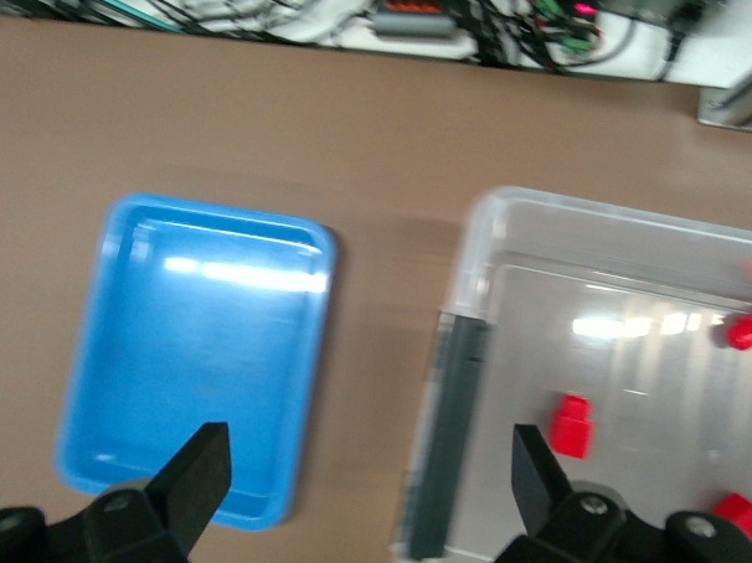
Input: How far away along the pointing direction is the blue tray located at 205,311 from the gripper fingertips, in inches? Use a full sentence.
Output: Counting only the direction the gripper points, the blue tray located at 205,311 is ahead of the jaw tips by 14.9 inches.
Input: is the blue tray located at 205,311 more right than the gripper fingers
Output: no
